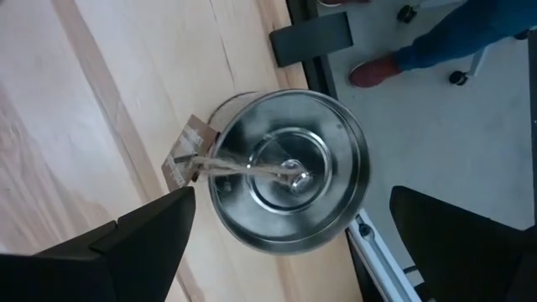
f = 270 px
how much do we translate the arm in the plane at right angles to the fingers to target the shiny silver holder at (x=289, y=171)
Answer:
1 mm to the left, then 6 mm up.
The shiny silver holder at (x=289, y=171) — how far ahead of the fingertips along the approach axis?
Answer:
16 mm.
